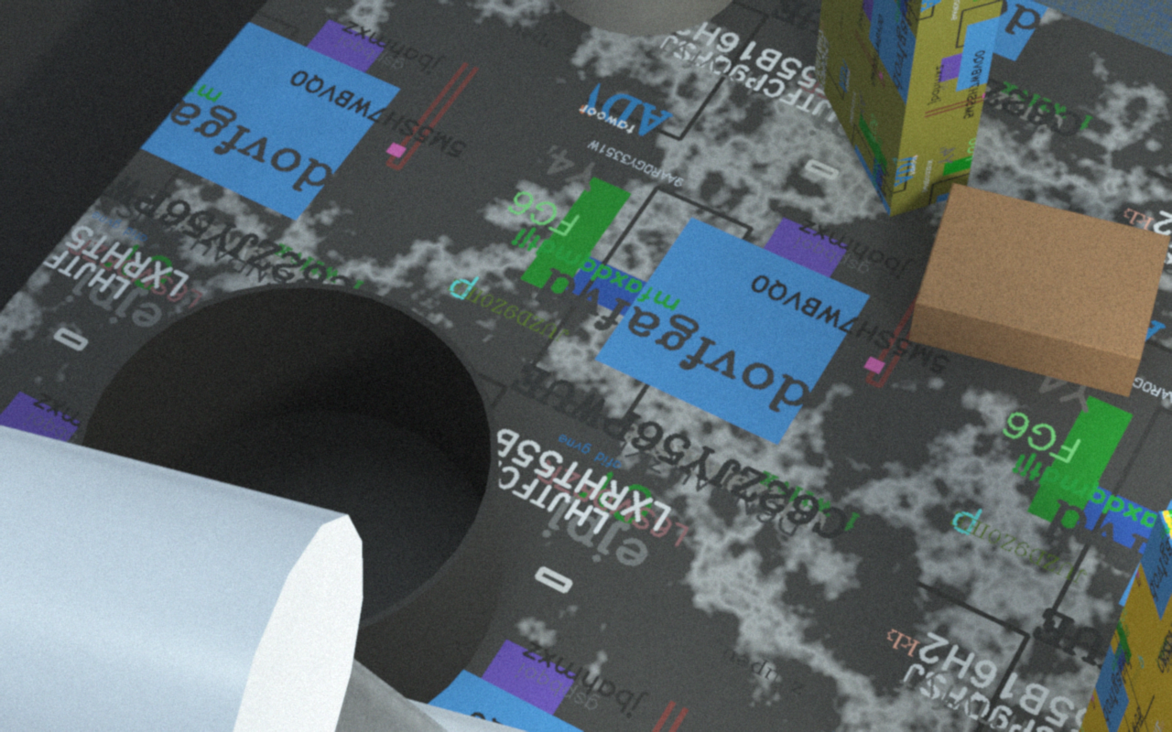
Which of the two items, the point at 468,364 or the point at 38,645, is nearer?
the point at 38,645

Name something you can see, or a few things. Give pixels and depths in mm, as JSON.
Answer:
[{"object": "box", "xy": [1039, 289], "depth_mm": 1085}]

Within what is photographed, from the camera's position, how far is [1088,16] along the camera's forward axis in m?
2.031

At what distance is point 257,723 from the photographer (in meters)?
0.416

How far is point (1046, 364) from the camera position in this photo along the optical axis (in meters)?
1.089

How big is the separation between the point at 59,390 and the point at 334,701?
0.664m

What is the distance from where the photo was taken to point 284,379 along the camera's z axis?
1.064 metres

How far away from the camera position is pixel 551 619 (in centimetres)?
103.1

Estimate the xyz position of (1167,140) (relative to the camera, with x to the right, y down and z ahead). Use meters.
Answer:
(0.280, -0.109, 1.172)

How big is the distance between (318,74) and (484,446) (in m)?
0.278

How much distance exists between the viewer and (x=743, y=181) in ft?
3.809

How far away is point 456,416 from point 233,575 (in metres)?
0.623

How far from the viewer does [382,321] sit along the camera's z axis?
101.9 cm

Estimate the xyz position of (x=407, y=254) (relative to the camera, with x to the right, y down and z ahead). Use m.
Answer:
(-0.083, -0.052, 1.139)

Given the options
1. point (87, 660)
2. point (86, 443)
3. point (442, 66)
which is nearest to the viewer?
point (87, 660)

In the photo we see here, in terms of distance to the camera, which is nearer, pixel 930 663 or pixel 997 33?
pixel 930 663

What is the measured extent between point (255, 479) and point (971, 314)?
1.063ft

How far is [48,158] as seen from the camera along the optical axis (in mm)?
1342
